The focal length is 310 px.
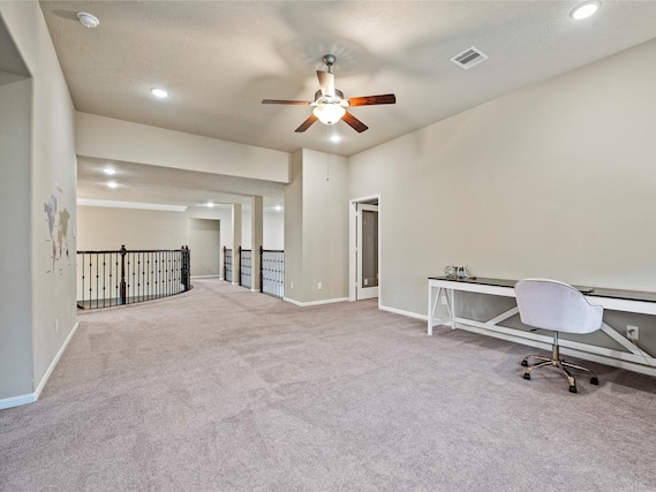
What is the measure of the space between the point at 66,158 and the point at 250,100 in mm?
2304

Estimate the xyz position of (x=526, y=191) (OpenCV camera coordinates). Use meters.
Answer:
(2.40, -0.66, 3.69)

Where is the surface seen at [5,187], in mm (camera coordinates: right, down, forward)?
(-2381, -435, 2416)

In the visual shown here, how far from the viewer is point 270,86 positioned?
3759 mm

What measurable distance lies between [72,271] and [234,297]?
10.9ft

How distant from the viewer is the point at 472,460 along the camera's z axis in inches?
67.5

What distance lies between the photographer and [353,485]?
1.55 m

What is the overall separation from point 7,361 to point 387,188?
5.13 metres

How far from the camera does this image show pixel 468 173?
430 centimetres

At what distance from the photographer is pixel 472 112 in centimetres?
424

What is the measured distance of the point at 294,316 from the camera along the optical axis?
525 centimetres

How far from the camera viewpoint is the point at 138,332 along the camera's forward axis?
14.5 ft

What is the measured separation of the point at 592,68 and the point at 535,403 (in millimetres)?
3366

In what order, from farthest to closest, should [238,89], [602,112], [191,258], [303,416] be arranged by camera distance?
1. [191,258]
2. [238,89]
3. [602,112]
4. [303,416]

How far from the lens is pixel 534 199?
361cm

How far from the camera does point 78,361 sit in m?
3.34

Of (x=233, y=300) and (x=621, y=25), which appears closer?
(x=621, y=25)

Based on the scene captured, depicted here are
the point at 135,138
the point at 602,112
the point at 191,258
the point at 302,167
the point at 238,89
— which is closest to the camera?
the point at 602,112

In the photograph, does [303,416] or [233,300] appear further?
[233,300]

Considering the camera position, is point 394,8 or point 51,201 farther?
point 51,201

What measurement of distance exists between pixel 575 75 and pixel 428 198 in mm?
2244

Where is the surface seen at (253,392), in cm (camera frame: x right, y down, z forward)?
(-60, 119, 257)

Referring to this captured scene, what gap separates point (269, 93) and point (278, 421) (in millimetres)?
3585
